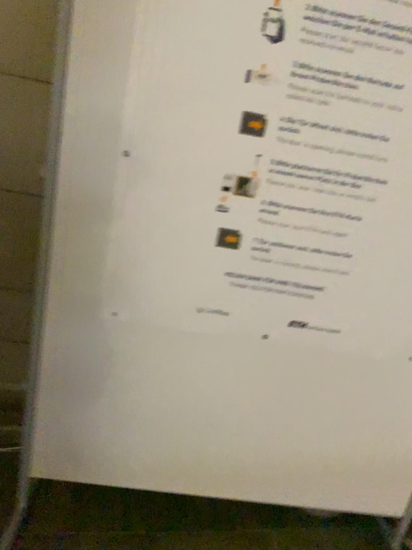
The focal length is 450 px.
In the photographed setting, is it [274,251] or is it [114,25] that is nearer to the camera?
[114,25]

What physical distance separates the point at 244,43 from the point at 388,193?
0.52 meters

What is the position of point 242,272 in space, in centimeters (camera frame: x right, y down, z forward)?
(10, 1, 120)

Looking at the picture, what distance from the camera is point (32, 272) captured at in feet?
5.67

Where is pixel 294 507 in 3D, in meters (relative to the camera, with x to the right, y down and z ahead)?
(0.31, 0.83, 1.59)

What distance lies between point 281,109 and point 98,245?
563mm

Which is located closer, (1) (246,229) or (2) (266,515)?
(1) (246,229)

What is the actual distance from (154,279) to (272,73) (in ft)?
1.90

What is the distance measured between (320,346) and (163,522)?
79 centimetres

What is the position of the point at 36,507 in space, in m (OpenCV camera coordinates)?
(-0.54, 0.75, 1.44)

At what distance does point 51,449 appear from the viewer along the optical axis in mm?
1339

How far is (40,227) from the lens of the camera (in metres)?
1.15

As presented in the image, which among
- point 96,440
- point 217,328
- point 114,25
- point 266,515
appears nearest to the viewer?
point 114,25

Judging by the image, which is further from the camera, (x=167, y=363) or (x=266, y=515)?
(x=266, y=515)

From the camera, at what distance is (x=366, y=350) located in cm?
129

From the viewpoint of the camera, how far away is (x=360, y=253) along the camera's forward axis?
1202 mm

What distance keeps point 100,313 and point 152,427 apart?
383mm

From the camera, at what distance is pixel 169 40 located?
1032mm

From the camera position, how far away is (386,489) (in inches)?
57.2

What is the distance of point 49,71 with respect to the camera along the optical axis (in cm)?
155

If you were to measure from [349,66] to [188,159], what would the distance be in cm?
43

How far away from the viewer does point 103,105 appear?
107 centimetres

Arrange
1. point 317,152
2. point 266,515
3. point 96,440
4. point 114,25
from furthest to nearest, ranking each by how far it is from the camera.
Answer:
1. point 266,515
2. point 96,440
3. point 317,152
4. point 114,25
